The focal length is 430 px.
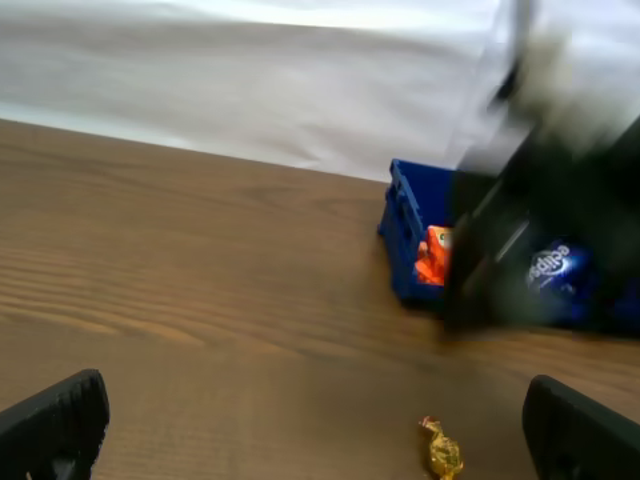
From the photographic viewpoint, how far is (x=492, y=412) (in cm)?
31.4

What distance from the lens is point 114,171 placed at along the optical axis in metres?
0.513

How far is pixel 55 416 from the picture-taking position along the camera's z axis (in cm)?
8.1

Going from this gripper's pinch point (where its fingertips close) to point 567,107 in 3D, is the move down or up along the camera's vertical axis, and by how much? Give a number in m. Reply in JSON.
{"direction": "up", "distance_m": 0.095}

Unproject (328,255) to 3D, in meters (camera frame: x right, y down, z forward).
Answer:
(0.009, 0.016, 0.450)

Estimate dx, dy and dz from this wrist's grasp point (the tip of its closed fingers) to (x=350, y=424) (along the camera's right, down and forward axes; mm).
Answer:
(22, 85, 187)

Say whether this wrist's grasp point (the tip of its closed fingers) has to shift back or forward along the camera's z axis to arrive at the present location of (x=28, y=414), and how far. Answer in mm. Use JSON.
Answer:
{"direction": "back", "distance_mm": 21}

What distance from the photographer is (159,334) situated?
0.316 metres

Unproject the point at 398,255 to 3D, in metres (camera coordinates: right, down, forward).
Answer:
(0.075, 0.015, 0.421)

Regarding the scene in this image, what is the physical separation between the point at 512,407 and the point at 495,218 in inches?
8.57

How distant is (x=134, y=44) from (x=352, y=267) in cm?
39.6

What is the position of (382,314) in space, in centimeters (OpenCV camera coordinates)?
(5.5, 6.6, 38.5)

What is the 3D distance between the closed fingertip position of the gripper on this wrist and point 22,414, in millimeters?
55

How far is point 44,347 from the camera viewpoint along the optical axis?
11.26 inches

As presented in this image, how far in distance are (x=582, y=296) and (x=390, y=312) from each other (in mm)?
189

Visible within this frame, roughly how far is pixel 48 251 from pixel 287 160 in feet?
1.095

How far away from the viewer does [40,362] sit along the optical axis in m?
0.277

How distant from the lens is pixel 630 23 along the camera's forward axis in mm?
526

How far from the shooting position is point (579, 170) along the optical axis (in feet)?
0.503

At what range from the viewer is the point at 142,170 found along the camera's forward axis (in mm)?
530

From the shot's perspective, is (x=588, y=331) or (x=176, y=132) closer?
(x=588, y=331)

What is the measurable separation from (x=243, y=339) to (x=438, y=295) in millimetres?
172

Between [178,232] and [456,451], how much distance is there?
12.32 inches

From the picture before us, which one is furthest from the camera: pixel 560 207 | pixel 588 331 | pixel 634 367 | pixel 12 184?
pixel 12 184

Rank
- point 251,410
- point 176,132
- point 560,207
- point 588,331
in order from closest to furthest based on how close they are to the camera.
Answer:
point 560,207 → point 251,410 → point 588,331 → point 176,132

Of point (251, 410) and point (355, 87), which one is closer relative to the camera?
point (251, 410)

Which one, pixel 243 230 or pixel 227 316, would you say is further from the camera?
pixel 243 230
